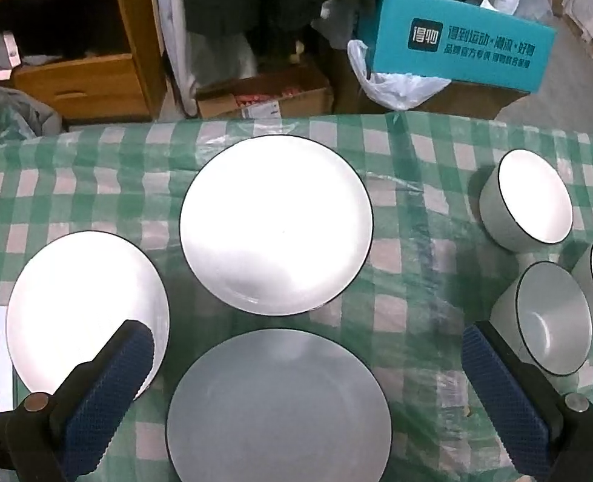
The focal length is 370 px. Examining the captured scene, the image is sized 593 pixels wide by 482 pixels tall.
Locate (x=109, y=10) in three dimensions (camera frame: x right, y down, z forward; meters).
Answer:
(-0.368, -0.438, 0.550)

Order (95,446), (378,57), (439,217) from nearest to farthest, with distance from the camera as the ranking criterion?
1. (95,446)
2. (439,217)
3. (378,57)

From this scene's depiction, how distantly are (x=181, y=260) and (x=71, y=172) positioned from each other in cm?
18.2

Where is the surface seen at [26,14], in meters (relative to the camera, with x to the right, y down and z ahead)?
(-0.596, -0.477, 0.532)

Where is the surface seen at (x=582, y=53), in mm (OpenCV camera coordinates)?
(1539, -974, 1355)

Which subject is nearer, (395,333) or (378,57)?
(395,333)

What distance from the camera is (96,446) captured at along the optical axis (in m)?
0.07

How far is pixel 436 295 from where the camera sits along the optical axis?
1.151 ft

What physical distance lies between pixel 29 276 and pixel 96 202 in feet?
0.38

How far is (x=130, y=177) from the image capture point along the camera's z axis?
0.38 meters

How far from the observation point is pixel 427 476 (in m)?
0.25

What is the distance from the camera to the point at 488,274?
36.6cm

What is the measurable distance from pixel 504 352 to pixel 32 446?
10.6 cm

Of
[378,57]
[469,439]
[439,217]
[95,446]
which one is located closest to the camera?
[95,446]

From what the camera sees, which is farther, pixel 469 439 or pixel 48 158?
pixel 48 158

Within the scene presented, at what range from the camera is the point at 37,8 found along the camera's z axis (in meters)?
0.53

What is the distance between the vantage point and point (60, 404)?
61mm

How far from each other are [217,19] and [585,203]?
0.64 m

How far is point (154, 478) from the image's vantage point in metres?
0.24

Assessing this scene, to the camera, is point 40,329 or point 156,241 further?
point 156,241

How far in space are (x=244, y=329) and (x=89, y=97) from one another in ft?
2.30

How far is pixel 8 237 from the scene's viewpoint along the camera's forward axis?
1.090 ft

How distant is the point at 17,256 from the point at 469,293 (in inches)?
19.21
